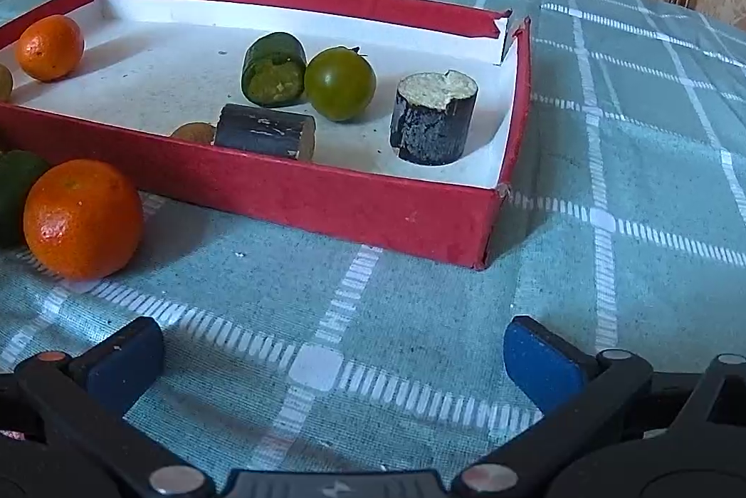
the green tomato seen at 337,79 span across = 33mm
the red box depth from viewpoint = 358mm
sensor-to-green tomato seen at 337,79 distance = 243mm
